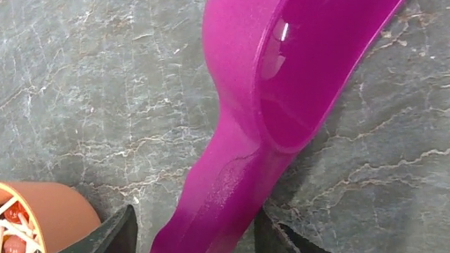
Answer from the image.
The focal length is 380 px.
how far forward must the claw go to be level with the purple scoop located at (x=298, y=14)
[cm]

1 cm

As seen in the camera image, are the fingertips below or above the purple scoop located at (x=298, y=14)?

below

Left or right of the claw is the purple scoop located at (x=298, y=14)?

right

